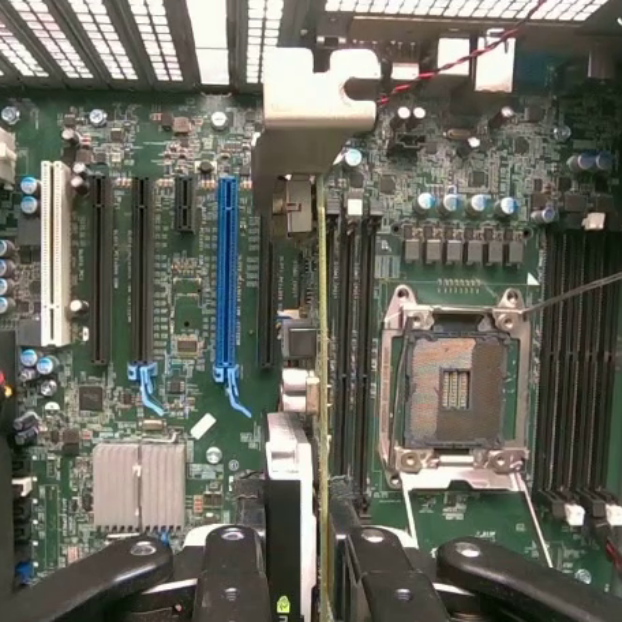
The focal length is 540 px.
open gripper how much for the CPU socket? Use centimetres. A rough figure will do. Leave out the unit.
8
Which has the lower depth value, the gpu or the green motherboard?
gpu
Give the 3D distance separating the silver heatsink near x=139, y=484 and the gpu near x=298, y=206. Use centimetres. A rough figure will do. Leave out the unit.
18
At what distance from the camera does the silver heatsink appear? Use centimetres. A rough figure will do. Leave out the unit.
27
